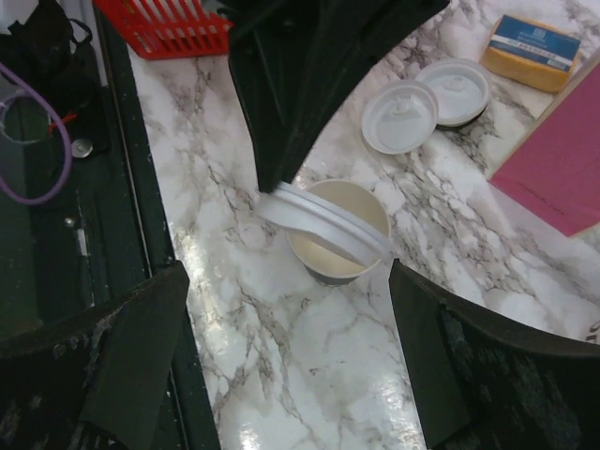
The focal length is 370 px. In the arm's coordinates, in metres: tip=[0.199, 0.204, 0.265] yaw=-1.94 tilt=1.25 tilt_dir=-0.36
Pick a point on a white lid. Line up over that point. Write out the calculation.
White lid: at (459, 82)
Where the gripper would land: (309, 336)
Offset right in the picture ≈ 0.195 m
Offset up in the picture ≈ 0.299 m
Picture right, in the arm's axes = (cos(yaw), sin(yaw)) = (cos(-1.94), sin(-1.94)) = (-0.361, -0.933)
Picture up, in the arm's axes = (-sin(yaw), cos(yaw)) = (0.933, -0.361)
Move = offset right × picture right + offset up × picture up = 0.195 × (-0.361, -0.933) + 0.299 × (0.933, -0.361) = (0.209, -0.290) m
New position = tip + move = (0.199, 0.204) + (0.209, -0.290) = (0.408, -0.086) m
Distance to move = √(0.209² + (-0.290)²) = 0.357 m
Lined up before moving (within 0.02 m)? 0.357 ≥ 0.02, so no
